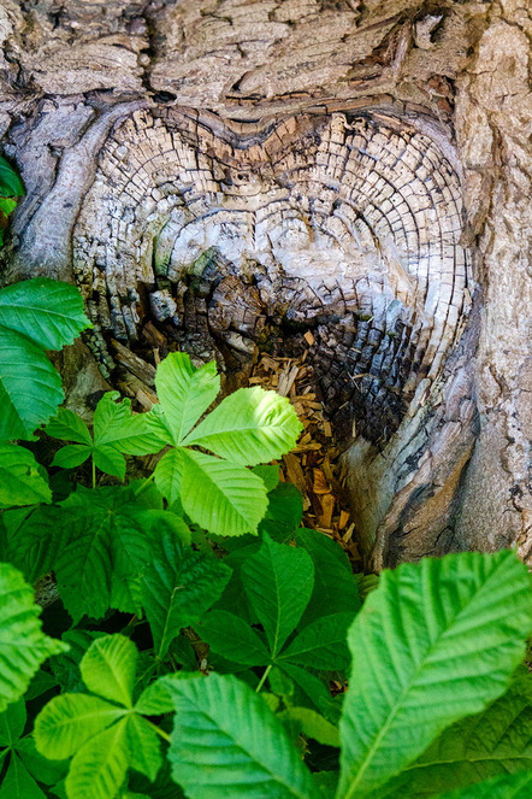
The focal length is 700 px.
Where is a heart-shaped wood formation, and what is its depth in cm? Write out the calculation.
Location: (283, 247)
Endpoints: (88, 197), (467, 294)
Apparent size = √((467 - 88)² + (294 - 197)²) = 391 px
Actual size ≈ 33.7 cm
Depth = focal length · actual size / apparent size = 700 · 33.7 / 391 = 60.3 cm
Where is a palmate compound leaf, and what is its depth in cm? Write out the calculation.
Location: (106, 550)
Endpoints: (77, 620), (131, 489)
Apparent size = √((131 - 77)² + (620 - 489)²) = 142 px
Actual size ≈ 8.6 cm
Depth = focal length · actual size / apparent size = 700 · 8.6 / 142 = 42.4 cm
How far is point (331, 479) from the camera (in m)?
0.702
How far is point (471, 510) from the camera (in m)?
0.547
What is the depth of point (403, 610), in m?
0.311
